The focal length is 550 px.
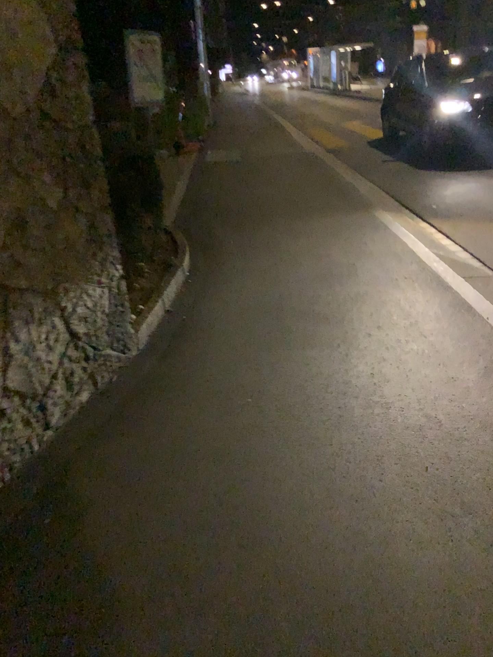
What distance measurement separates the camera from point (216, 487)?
2.07 m

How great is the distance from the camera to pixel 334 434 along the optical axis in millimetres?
2361

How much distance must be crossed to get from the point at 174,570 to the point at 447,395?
1532mm

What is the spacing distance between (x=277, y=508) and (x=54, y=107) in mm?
1858

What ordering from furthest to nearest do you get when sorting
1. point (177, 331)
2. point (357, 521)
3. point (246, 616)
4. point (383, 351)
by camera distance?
point (177, 331), point (383, 351), point (357, 521), point (246, 616)

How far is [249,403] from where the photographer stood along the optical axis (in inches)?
103

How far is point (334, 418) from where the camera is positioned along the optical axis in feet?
8.09

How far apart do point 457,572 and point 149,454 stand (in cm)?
122

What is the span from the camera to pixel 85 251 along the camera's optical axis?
2.59 metres

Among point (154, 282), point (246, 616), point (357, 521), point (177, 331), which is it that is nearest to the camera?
point (246, 616)

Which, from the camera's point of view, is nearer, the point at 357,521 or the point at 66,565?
the point at 66,565

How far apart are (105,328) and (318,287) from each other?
69.5 inches

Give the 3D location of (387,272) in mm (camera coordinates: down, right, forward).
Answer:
(-444, 1115, 4305)

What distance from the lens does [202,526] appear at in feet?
6.20

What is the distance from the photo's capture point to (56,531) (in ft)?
6.23

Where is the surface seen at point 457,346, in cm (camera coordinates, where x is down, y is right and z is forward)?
(10, 118, 307)

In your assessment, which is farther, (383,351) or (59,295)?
(383,351)

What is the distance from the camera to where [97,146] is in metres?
2.69

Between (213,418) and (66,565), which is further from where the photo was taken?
(213,418)

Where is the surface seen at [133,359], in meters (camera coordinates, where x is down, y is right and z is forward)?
(0.17, -0.63, 3.05)

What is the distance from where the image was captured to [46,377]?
93.3 inches

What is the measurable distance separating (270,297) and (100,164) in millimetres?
1559

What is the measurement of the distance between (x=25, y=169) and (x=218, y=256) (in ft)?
8.83
